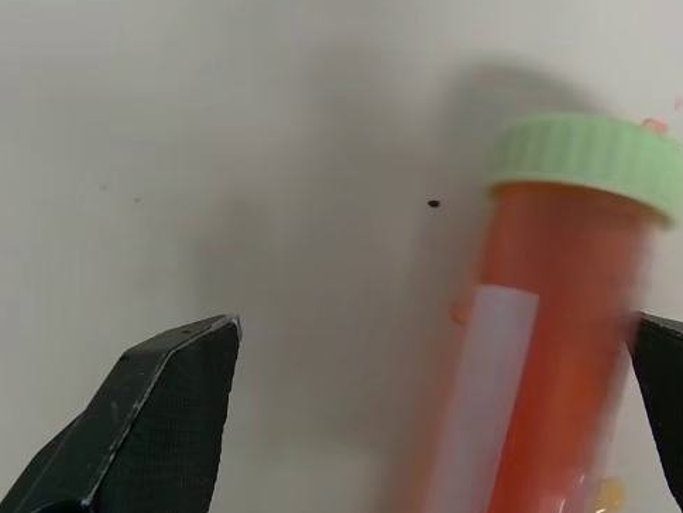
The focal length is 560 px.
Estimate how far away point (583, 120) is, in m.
0.093
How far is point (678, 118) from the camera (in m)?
0.118
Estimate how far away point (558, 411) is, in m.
0.093
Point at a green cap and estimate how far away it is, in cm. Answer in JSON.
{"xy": [589, 150], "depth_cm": 9.2}
